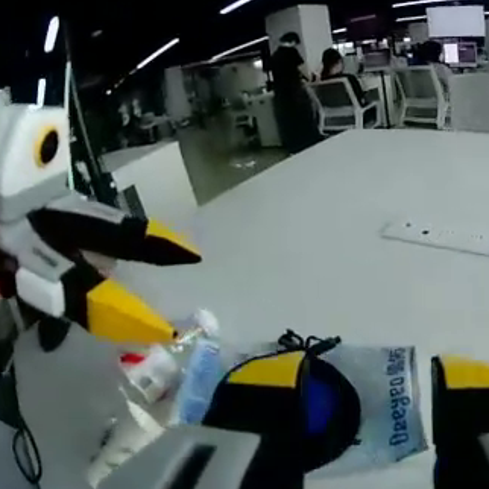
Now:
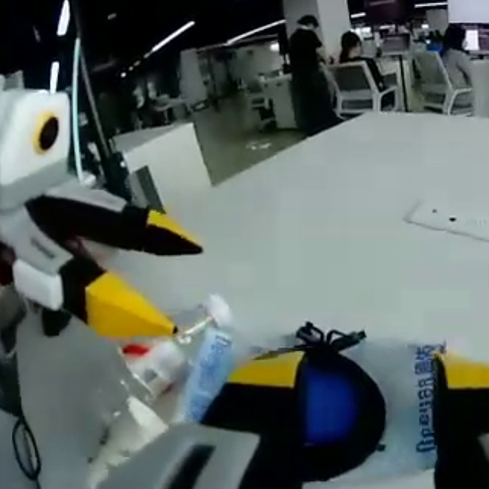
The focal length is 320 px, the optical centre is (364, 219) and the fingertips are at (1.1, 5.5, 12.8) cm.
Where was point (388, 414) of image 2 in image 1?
[363, 411]
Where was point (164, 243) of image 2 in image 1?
[163, 253]
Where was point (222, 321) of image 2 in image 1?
[211, 331]
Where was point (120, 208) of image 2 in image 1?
[119, 220]
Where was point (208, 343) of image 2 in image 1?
[199, 352]
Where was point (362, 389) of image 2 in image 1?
[339, 389]
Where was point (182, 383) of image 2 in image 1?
[176, 390]
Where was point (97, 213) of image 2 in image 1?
[97, 224]
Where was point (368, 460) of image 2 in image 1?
[345, 454]
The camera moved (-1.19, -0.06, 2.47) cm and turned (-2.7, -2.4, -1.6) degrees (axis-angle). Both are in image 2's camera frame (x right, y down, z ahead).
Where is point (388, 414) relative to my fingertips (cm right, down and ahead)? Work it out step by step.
Same point in image 1: (363, 411)
Lens distortion: noticeable, but triangulation still works here
Corrected for the turn = (363, 411) rotated by (2.7, 2.4, 1.6) degrees = (371, 391)
Shift in y = 391 - 414 = -23 px
Pixels from centre = 391 - 219 = 172 px
Depth = (focal length * move down - pixels from centre * move ahead) / shift = (320 * (-0.06) - 172 * 2.47) / (-23) = (-19.2 - 424.84) / (-23) = -444.04 / (-23) = 19.3 cm
Right of the camera ≈ 1.7 cm
Down from the camera ≈ 13.7 cm
From the fingertips = (right, down, depth) - fingertips = (1.7, 13.7, 19.3) - (1.1, 5.5, 12.8) = (0.6, 8.2, 6.5) cm
Between the fingers? no
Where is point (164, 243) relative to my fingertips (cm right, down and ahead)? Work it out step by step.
Same point in image 1: (163, 253)
Lens distortion: too large to triangulate
Depth ≈ 19.1 cm
Right of the camera ≈ -13.9 cm
Down from the camera ≈ 1.7 cm
From the fingertips = (right, down, depth) - fingertips = (-13.9, 1.7, 19.1) - (1.1, 5.5, 12.8) = (-15.0, -3.8, 6.3) cm
Between the fingers? no
